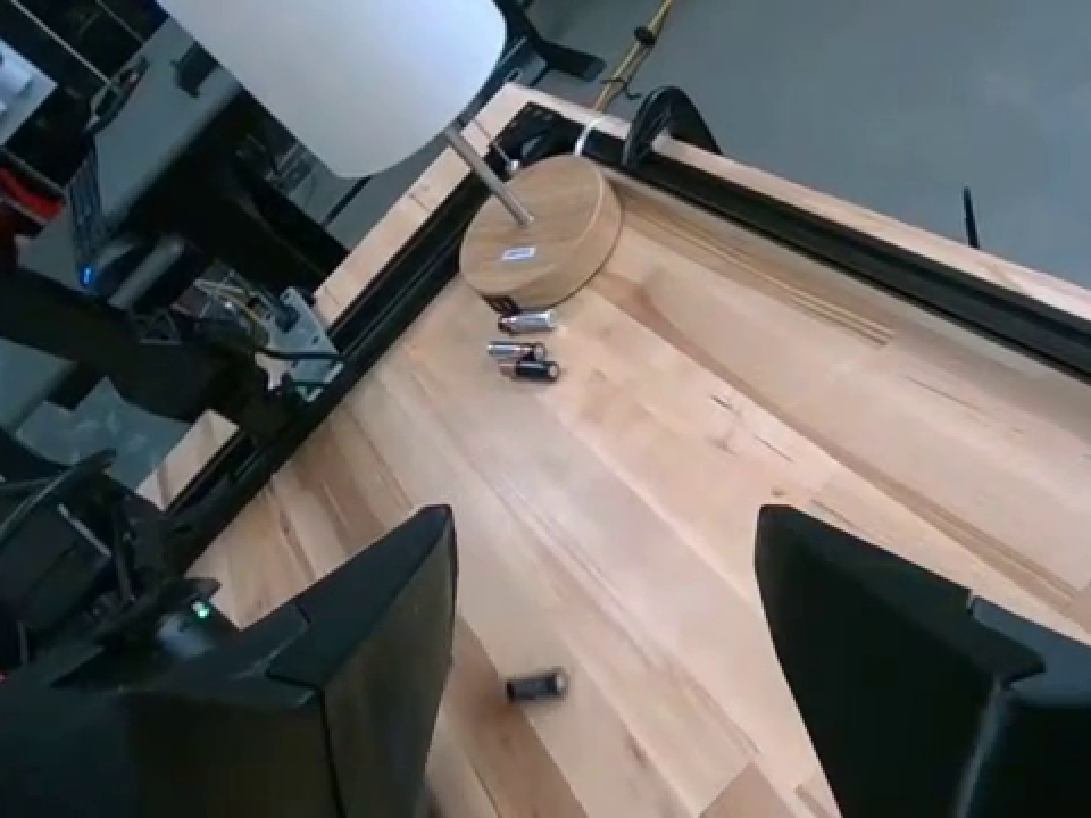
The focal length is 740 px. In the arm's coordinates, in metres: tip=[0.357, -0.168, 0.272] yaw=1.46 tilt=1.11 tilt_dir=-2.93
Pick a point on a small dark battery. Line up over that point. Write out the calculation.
Small dark battery: pixel (542, 685)
Going straight down, the gripper lands at: (951, 814)
Offset right in the image: about -0.192 m
Offset up in the image: about 0.081 m
Image right, in the arm's axes = (cos(yaw), sin(yaw)) = (cos(1.46), sin(1.46)) = (0.111, 0.994)
Image up, in the arm's axes = (-sin(yaw), cos(yaw)) = (-0.994, 0.111)
Move = offset right * image right + offset up * image up = -0.192 * (0.111, 0.994) + 0.081 * (-0.994, 0.111) = (-0.102, -0.182) m
Goal = tip + move = (0.357, -0.168) + (-0.102, -0.182) = (0.255, -0.350) m
Length of the move = sqrt((-0.102)^2 + (-0.182)^2) = 0.209 m
Lined up to begin with (within 0.02 m)? 0.209 >= 0.02, so no
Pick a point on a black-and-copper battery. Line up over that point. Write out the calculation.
Black-and-copper battery: pixel (521, 371)
Going straight down, the gripper lands at: (951, 814)
Offset right in the image: about -0.200 m
Offset up in the image: about 0.307 m
Image right, in the arm's axes = (cos(yaw), sin(yaw)) = (cos(1.46), sin(1.46)) = (0.111, 0.994)
Image up, in the arm's axes = (-sin(yaw), cos(yaw)) = (-0.994, 0.111)
Move = offset right * image right + offset up * image up = -0.200 * (0.111, 0.994) + 0.307 * (-0.994, 0.111) = (-0.327, -0.165) m
Goal = tip + move = (0.357, -0.168) + (-0.327, -0.165) = (0.030, -0.333) m
Length of the move = sqrt((-0.327)^2 + (-0.165)^2) = 0.366 m
Lined up to begin with (within 0.02 m)? 0.366 >= 0.02, so no
